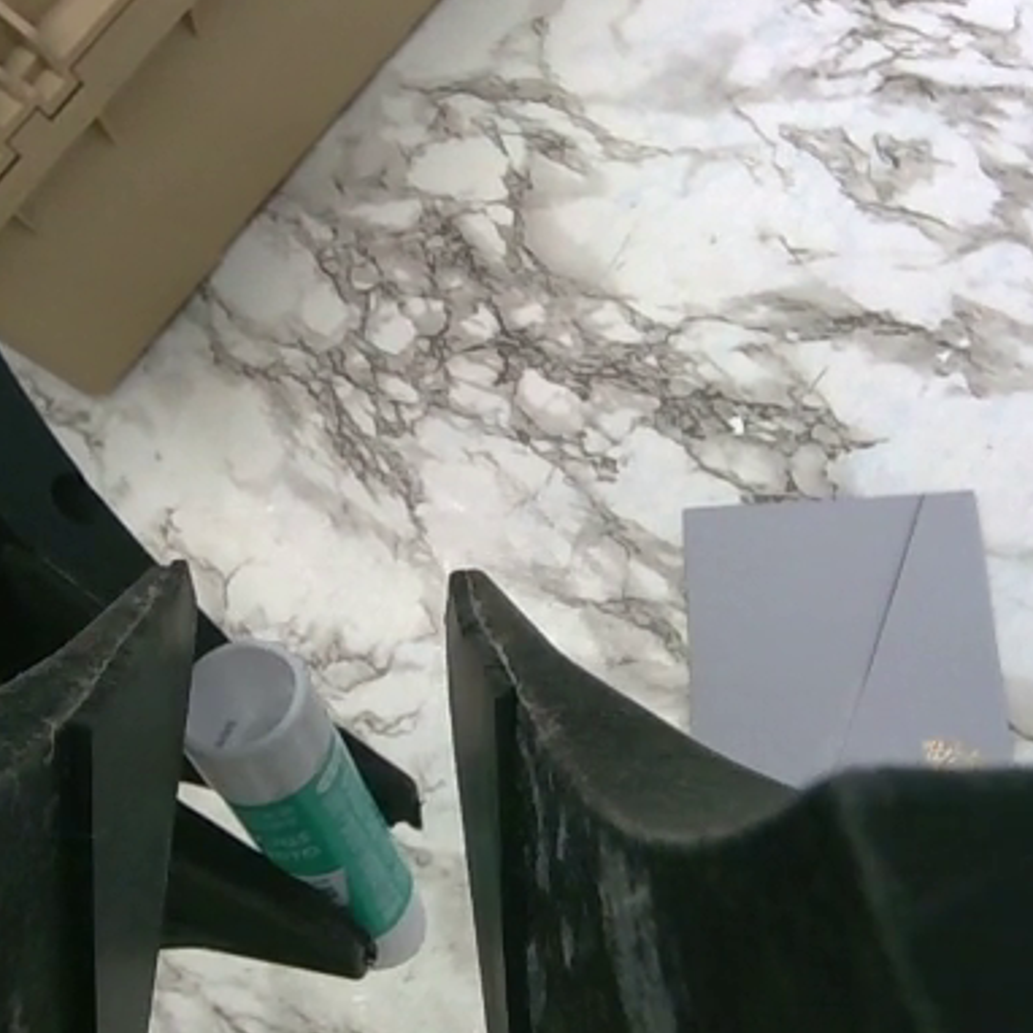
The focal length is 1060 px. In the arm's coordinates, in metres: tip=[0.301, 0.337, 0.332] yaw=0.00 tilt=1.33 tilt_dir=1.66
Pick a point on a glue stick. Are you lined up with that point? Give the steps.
Glue stick: pixel (266, 745)
Where the gripper would land if lowered vertically: (627, 824)
Error right in the picture ≈ -0.009 m
Error up in the picture ≈ -0.020 m (measured parallel to the ground, though from here the point appears above the landing spot)
Picture right, in the arm's axes = (cos(yaw), sin(yaw)) = (cos(0.00), sin(0.00)) = (1.000, 0.000)
Picture up, in the arm's axes = (-sin(yaw), cos(yaw)) = (0.000, 1.000)
Move = error right * picture right + error up * picture up = -0.009 * (1.000, 0.000) + (-0.020) * (0.000, 1.000) = (-0.009, -0.020) m
New position = tip + move = (0.301, 0.337) + (-0.009, -0.020) = (0.292, 0.317) m
Length of the move = sqrt((-0.009)^2 + (-0.020)^2) = 0.022 m
Lined up (within 0.02 m)? 0.022 >= 0.02, so no
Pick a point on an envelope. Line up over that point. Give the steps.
Envelope: pixel (845, 631)
Where the gripper would land if lowered vertically: (627, 824)
Error right in the picture ≈ 0.093 m
Error up in the picture ≈ 0.066 m
Picture right, in the arm's axes = (cos(yaw), sin(yaw)) = (cos(0.00), sin(0.00)) = (1.000, 0.000)
Picture up, in the arm's axes = (-sin(yaw), cos(yaw)) = (0.000, 1.000)
Move = error right * picture right + error up * picture up = 0.093 * (1.000, 0.000) + 0.066 * (0.000, 1.000) = (0.093, 0.066) m
New position = tip + move = (0.301, 0.337) + (0.093, 0.066) = (0.394, 0.403) m
Length of the move = sqrt(0.093^2 + 0.066^2) = 0.114 m
Lined up before moving (within 0.02 m)? 0.114 >= 0.02, so no
